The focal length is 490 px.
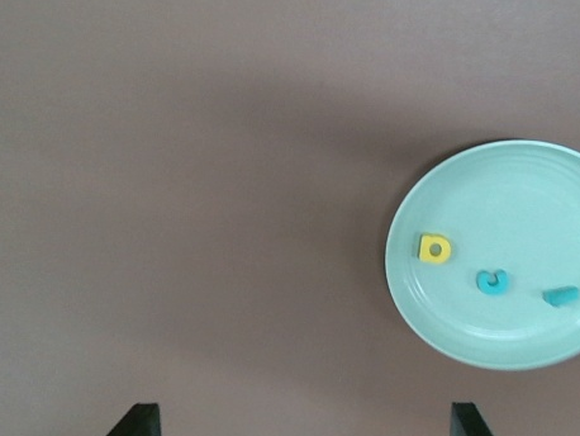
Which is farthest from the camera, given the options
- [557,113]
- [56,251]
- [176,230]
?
[56,251]

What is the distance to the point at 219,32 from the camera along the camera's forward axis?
1.287 ft

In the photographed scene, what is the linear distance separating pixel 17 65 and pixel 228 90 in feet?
0.63

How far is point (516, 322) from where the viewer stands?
403 millimetres

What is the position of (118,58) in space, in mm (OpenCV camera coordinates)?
(-140, -131, 421)

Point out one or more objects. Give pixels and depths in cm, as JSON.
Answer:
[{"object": "green plate", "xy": [526, 189], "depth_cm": 36.7}]

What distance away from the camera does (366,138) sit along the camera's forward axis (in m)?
0.39

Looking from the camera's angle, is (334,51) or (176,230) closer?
(334,51)

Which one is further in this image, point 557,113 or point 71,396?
point 71,396

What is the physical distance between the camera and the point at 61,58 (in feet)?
1.42

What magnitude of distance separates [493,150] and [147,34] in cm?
28.7

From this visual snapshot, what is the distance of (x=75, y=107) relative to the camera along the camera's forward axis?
446mm

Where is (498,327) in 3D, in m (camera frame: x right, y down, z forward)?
(0.181, 0.095, 0.409)

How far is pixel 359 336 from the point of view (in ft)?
1.49

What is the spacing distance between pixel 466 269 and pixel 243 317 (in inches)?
8.41

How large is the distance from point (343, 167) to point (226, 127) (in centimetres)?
10.4

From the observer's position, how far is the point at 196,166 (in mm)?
436

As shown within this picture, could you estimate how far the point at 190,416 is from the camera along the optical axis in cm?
53.7
